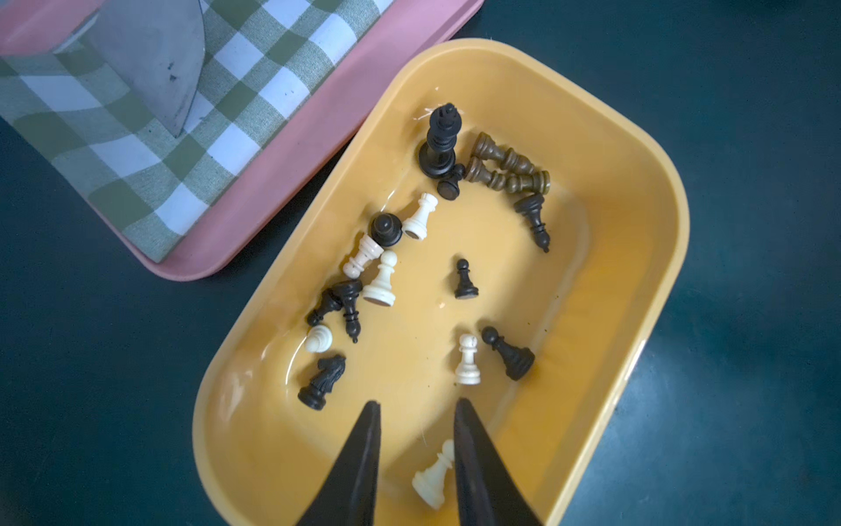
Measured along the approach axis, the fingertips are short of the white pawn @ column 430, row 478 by 3.7 cm.
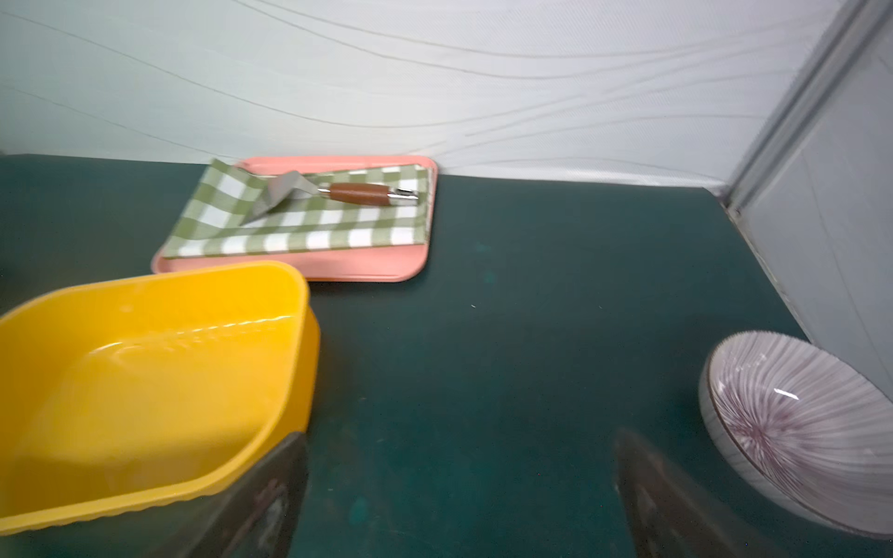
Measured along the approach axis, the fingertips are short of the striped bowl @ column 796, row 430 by 10.0 cm.
